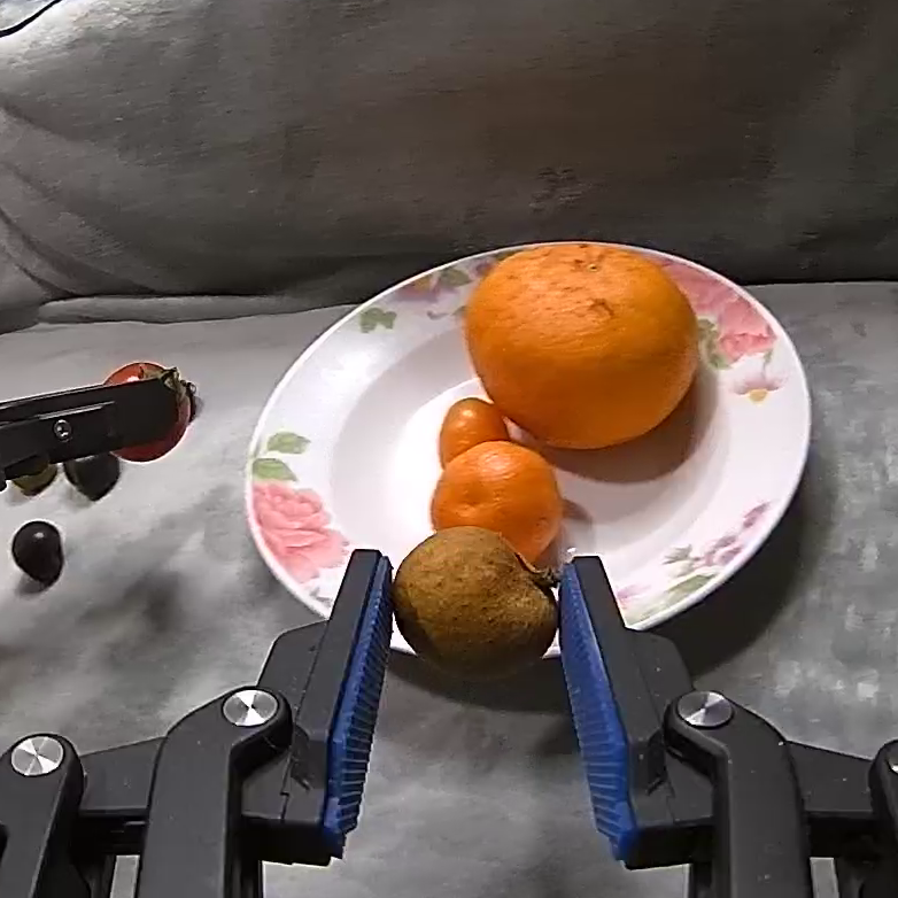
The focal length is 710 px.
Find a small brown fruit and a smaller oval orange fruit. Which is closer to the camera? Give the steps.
Small brown fruit: at (477, 611), depth ≈ 11.9 cm
Smaller oval orange fruit: at (496, 486), depth ≈ 19.0 cm
Comparison: 11.9 < 19.0
Closer to the camera: small brown fruit
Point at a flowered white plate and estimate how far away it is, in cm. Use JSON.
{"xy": [675, 506], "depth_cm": 20.1}
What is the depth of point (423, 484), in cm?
24.1
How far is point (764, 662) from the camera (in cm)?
16.5
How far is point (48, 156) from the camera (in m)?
0.323
